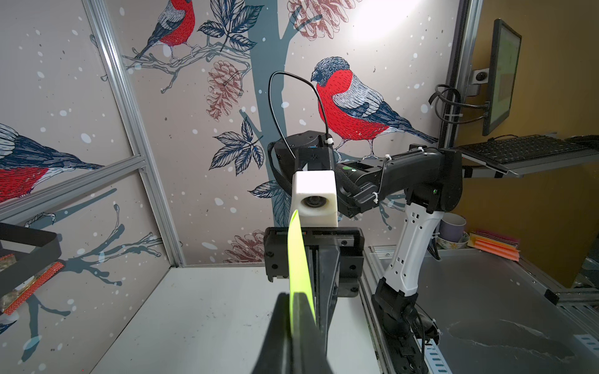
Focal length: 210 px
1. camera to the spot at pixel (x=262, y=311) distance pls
25 inches
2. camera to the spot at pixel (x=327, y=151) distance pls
7 inches
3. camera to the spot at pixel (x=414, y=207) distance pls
18 inches
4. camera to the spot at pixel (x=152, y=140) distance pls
28 inches
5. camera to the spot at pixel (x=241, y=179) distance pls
30 inches
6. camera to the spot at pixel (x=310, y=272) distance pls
7 inches
